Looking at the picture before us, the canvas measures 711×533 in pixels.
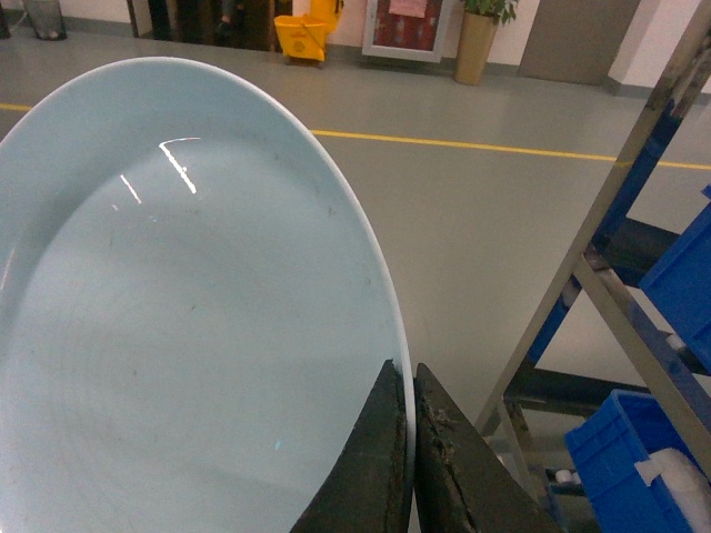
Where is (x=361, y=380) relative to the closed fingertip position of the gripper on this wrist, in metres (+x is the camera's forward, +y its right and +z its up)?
(0.002, -0.009, -0.001)

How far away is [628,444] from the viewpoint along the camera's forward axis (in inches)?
30.79

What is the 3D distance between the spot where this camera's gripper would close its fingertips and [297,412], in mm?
31

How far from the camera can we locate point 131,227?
139 mm

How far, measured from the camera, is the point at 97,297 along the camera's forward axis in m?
0.143

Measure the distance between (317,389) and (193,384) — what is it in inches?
1.61

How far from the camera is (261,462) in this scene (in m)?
0.117

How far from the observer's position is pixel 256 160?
0.394 ft

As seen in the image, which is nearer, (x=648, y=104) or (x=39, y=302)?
(x=39, y=302)

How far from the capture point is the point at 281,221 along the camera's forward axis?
4.67 inches

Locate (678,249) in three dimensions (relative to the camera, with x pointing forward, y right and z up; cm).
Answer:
(62.8, 44.9, 3.9)

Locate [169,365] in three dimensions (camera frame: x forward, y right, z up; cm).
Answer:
(13.3, -5.7, -2.7)

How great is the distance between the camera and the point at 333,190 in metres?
0.100

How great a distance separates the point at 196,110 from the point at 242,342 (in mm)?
65

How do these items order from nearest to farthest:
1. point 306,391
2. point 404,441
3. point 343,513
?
1. point 343,513
2. point 404,441
3. point 306,391

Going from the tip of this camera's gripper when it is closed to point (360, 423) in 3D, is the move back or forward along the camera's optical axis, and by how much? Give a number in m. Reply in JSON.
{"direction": "back", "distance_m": 0.024}

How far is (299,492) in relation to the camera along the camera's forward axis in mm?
111

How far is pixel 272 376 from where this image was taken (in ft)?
0.391

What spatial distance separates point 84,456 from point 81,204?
8.0 centimetres

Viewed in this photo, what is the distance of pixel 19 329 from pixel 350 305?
4.76 inches

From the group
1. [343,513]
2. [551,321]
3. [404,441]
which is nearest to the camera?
[343,513]

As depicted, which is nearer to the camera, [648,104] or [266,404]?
[266,404]

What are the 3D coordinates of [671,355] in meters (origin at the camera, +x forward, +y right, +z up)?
(0.580, 0.406, -0.104)

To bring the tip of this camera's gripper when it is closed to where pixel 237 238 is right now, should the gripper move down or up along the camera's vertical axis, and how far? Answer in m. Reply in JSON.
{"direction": "up", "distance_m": 0.034}

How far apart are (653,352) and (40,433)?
2.164 feet

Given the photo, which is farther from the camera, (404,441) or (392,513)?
(404,441)

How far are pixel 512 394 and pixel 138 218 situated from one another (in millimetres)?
997
